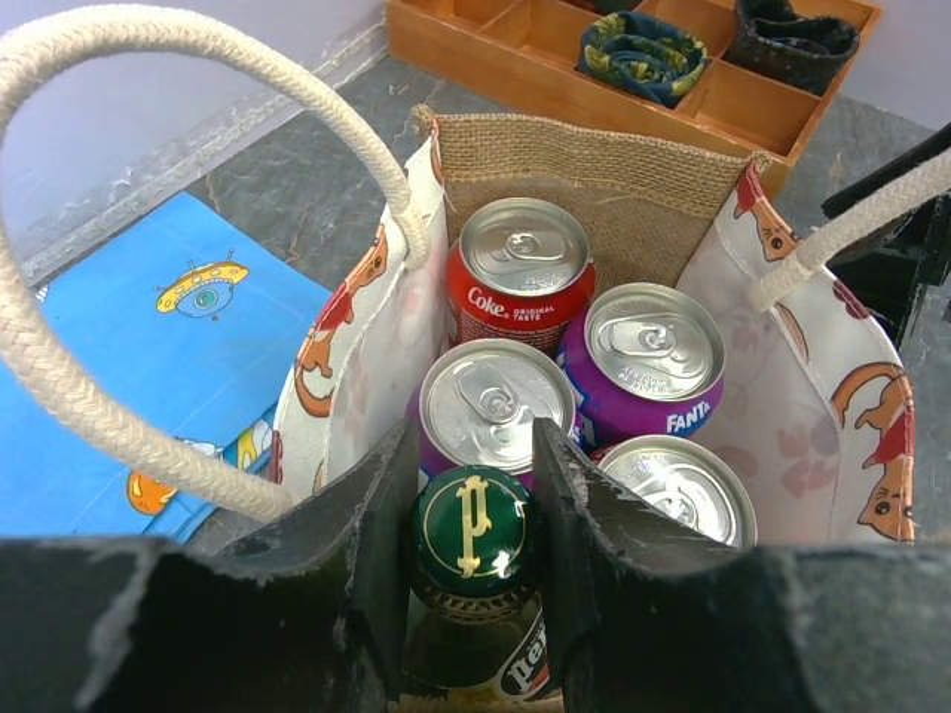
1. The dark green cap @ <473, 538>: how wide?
about 1.8 cm
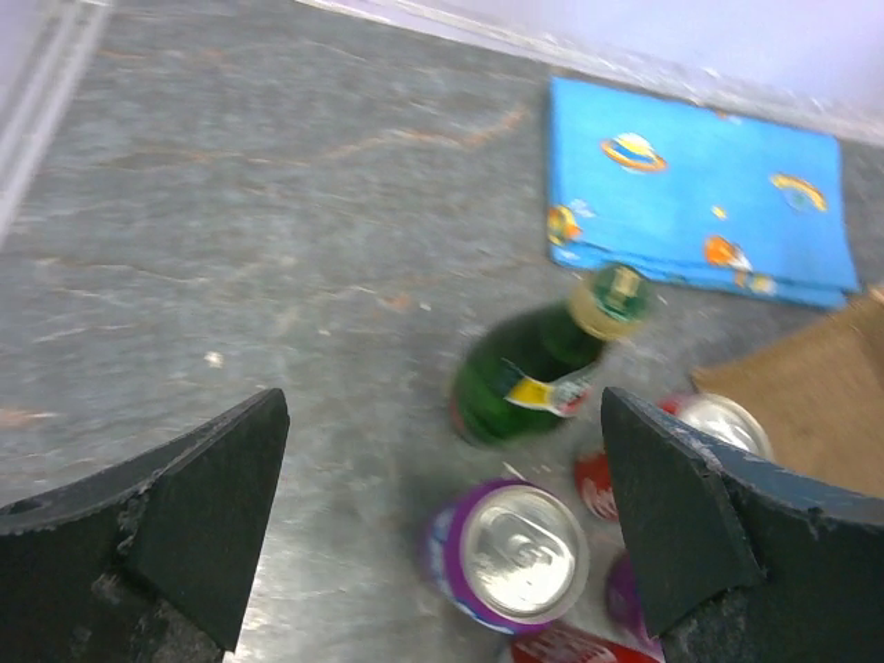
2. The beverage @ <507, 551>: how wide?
about 6.3 cm
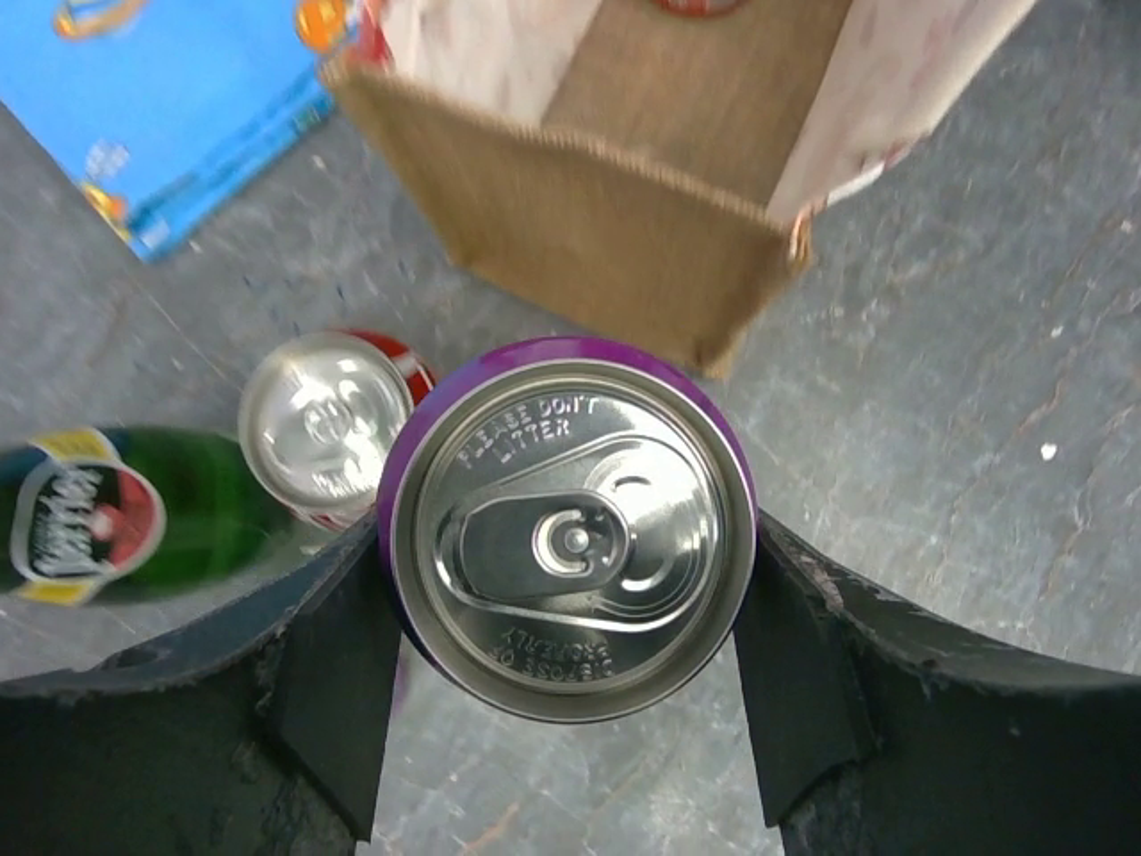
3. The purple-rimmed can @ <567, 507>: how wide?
about 5.6 cm
